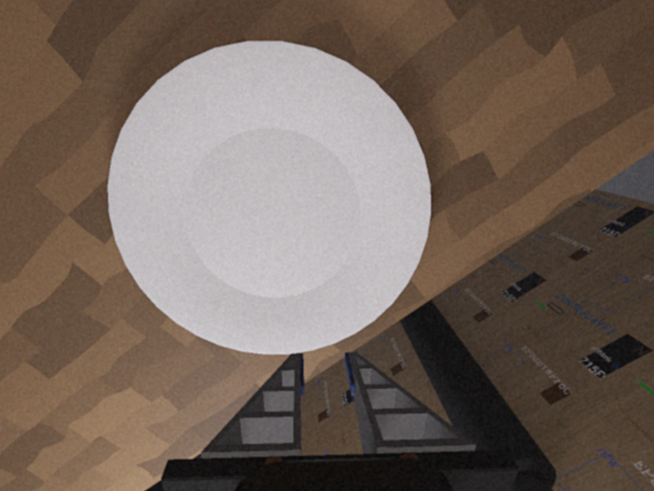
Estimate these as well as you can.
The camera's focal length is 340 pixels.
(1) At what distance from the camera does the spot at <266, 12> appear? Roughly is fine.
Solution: Approx. 25 cm
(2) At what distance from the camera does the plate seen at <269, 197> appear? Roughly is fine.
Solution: Approx. 29 cm
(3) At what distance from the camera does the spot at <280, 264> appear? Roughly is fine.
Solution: Approx. 31 cm
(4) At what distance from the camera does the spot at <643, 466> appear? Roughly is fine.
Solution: Approx. 42 cm
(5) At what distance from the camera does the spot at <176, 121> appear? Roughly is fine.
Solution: Approx. 25 cm
